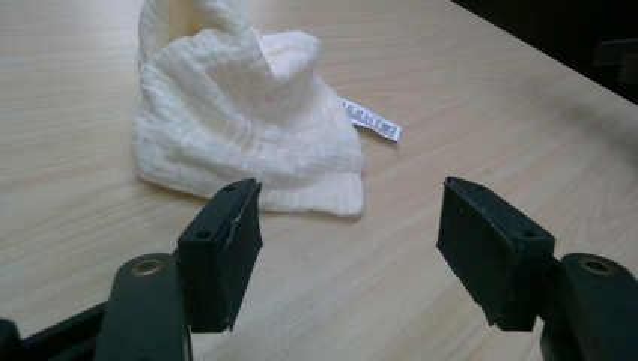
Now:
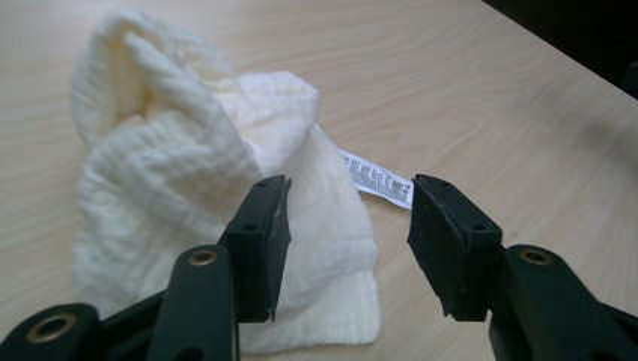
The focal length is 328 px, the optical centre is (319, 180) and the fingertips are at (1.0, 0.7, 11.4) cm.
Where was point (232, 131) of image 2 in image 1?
[253, 38]
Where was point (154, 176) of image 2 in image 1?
[197, 64]
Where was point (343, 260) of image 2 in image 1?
[335, 157]
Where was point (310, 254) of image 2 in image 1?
[308, 148]
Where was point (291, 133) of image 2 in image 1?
[297, 59]
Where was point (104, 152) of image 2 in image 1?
[162, 52]
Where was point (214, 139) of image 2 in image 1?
[240, 41]
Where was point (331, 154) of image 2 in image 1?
[331, 95]
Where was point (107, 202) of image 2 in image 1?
[161, 87]
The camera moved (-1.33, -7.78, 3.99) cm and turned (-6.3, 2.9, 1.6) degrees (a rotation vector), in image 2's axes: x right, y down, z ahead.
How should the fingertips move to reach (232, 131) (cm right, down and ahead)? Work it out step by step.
Same point in image 1: (253, 38)
Lens distortion: small
Without the rotation = (253, 38) rotated by (6.3, -2.9, -1.6) degrees = (226, -7)
Disparity in y = -7 − 131 = -138 px
Pixels from centre = -7 − 180 = -187 px
Depth = (focal length × move down − pixels from centre × move ahead) ÷ disparity = (328 × (-7.78) − (-187) × 3.99) ÷ (-138) = (-2551.84 − (-746.13)) ÷ (-138) = -1805.71 ÷ (-138) = 13.1 cm
Right of the camera = (x − centre x) × depth ÷ focal length = (232 − 319) × 13.1 ÷ 328 = -3.5 cm
Down from the camera = (y − centre y) × depth ÷ focal length = (131 − 180) × 13.1 ÷ 328 = -2.0 cm
From the fingertips = (right, down, depth) − fingertips = (-3.5, -2.0, 13.1) − (1.0, 0.7, 11.4) = (-4.5, -2.7, 1.7) cm
If I closed now, would that point be between the fingertips? no
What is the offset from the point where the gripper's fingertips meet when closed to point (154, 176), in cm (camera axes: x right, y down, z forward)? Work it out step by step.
Same point in image 1: (197, 64)
Lens distortion: small
Without the rotation = (197, 64) rotated by (6.3, -2.9, -1.6) degrees = (167, 23)
Disparity in y = 23 − 176 = -153 px
Pixels from centre = 23 − 180 = -157 px
Depth = (focal length × move down − pixels from centre × move ahead) ÷ disparity = (328 × (-7.78) − (-157) × 3.99) ÷ (-153) = (-2551.84 − (-626.43)) ÷ (-153) = -1925.41 ÷ (-153) = 12.6 cm
Right of the camera = (x − centre x) × depth ÷ focal length = (154 − 319) × 12.6 ÷ 328 = -6.3 cm
Down from the camera = (y − centre y) × depth ÷ focal length = (176 − 180) × 12.6 ÷ 328 = -0.2 cm
From the fingertips = (right, down, depth) − fingertips = (-6.3, -0.2, 12.6) − (1.0, 0.7, 11.4) = (-7.3, -0.9, 1.2) cm
If I closed now, would that point be between the fingertips? no
